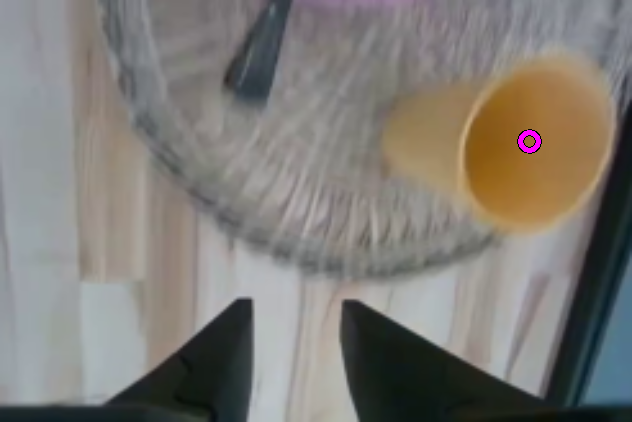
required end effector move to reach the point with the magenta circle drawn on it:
0.139 m to the right / 0.025 m up / 0.148 m forward
